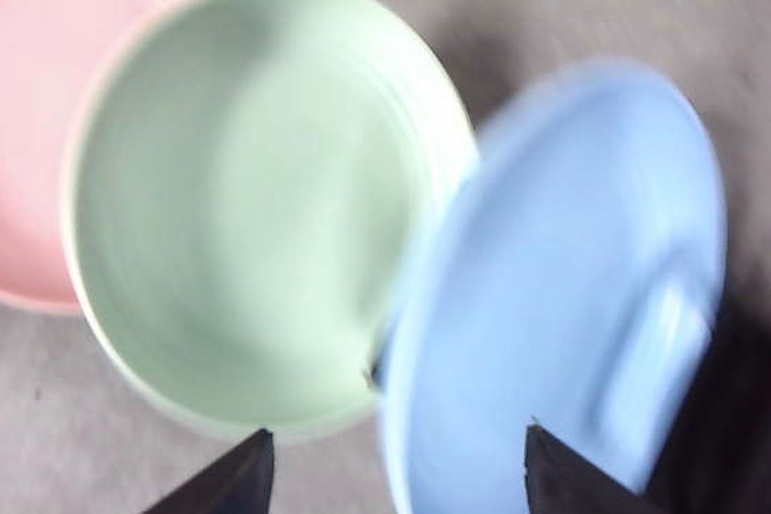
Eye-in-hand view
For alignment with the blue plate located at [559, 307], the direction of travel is right.
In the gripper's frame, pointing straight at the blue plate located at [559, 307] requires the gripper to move down.
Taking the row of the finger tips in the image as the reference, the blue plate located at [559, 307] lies above it.
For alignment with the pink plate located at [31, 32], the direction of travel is left.
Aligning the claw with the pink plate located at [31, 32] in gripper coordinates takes 0.199 meters left and 0.083 meters up.
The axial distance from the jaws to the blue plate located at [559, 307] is 0.140 meters.
